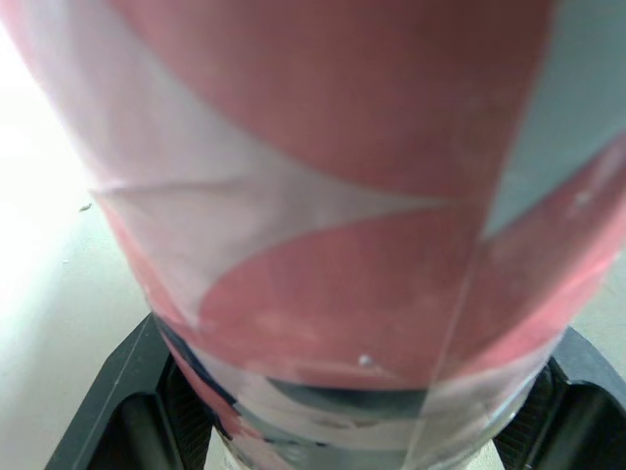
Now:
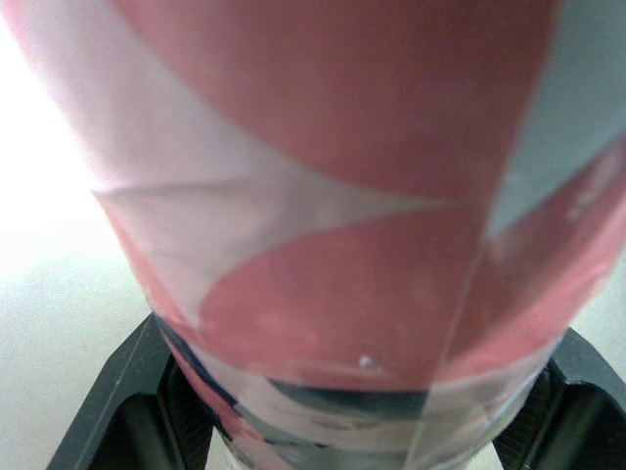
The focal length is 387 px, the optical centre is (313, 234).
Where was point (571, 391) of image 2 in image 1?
on the gripper
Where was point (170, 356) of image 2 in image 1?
on the gripper
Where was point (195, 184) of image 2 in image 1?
moved
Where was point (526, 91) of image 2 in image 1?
on the gripper
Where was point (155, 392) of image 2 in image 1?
on the gripper
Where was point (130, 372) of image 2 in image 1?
on the gripper
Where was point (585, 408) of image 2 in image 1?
on the gripper
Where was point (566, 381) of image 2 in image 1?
on the gripper
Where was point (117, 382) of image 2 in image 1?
on the gripper
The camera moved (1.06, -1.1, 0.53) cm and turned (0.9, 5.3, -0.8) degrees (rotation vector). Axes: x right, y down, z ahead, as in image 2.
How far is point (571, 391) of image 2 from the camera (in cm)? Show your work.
In image 1: it moves with the camera, so can't triangulate
Estimated depth ≈ 6.0 cm
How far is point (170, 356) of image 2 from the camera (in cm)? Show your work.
In image 1: it moves with the camera, so can't triangulate
Estimated depth ≈ 6.6 cm
